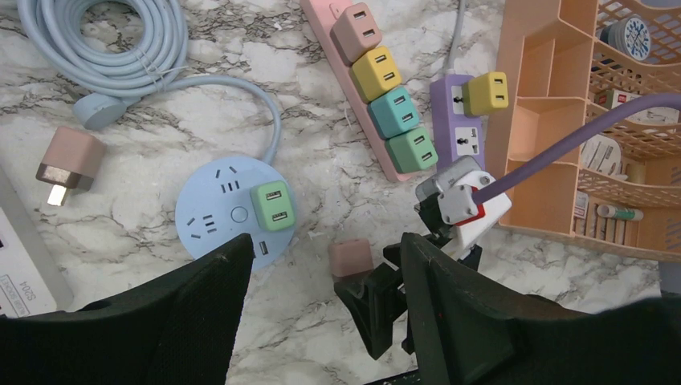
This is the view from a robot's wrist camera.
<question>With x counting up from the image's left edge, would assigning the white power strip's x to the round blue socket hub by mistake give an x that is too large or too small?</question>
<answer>too small</answer>
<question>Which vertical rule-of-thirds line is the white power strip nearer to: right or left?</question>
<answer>left</answer>
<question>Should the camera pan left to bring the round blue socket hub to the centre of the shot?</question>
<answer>yes</answer>
